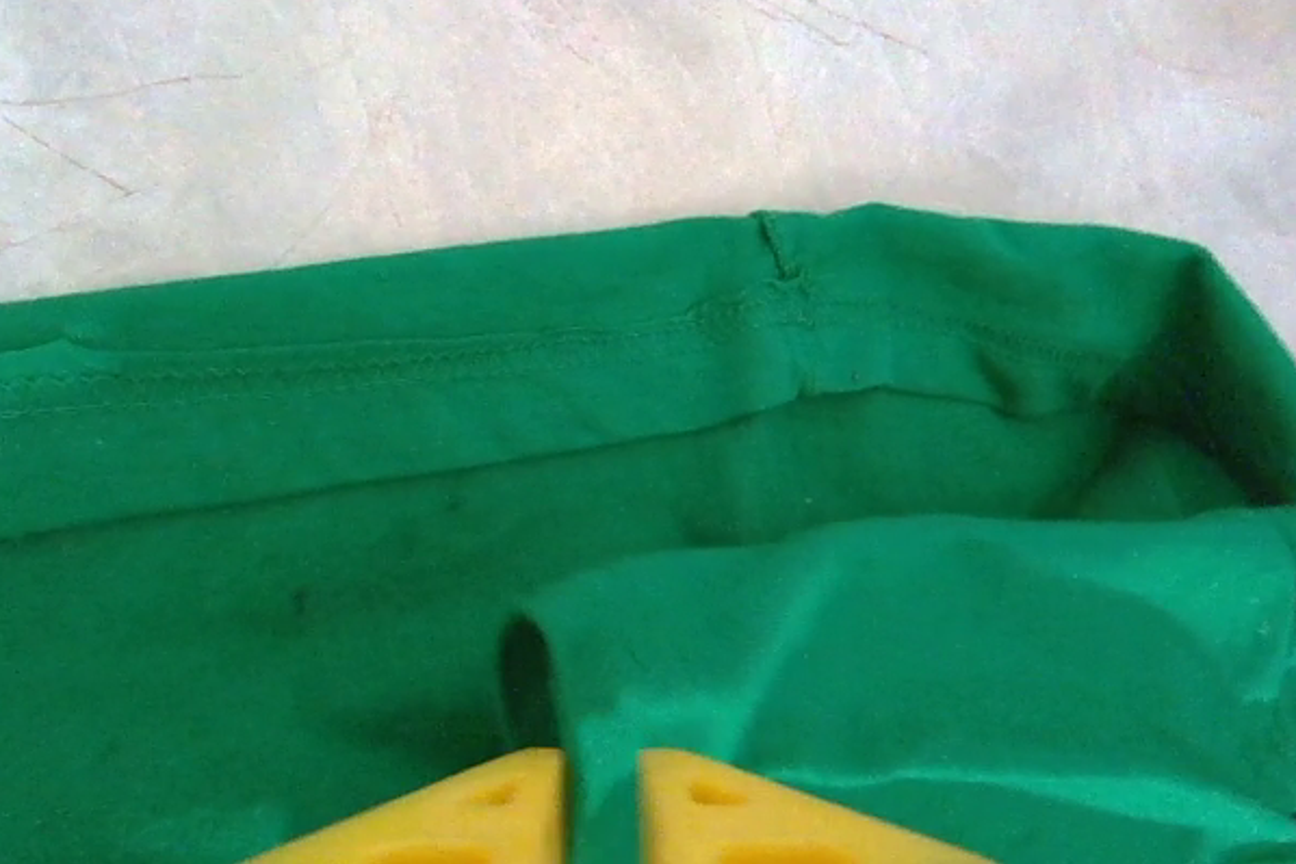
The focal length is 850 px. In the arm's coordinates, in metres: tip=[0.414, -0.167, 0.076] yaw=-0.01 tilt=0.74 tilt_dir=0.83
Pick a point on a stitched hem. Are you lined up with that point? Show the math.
Stitched hem: at (458, 351)
Where the gripper would land if it went straight down: (436, 714)
Error right in the picture ≈ 0.003 m
Error up in the picture ≈ 0.058 m
Picture right, in the arm's axes = (cos(yaw), sin(yaw)) = (cos(-0.01), sin(-0.01)) = (1.000, -0.010)
Picture up, in the arm's axes = (-sin(yaw), cos(yaw)) = (0.010, 1.000)
Move = error right × picture right + error up × picture up = 0.003 × (1.000, -0.010) + 0.058 × (0.010, 1.000) = (0.004, 0.058) m
Goal = tip + move = (0.414, -0.167) + (0.004, 0.058) = (0.418, -0.109) m
Length of the move = √(0.004² + 0.058²) = 0.058 m
Lined up (within 0.02 m)? 0.058 ≥ 0.02, so no
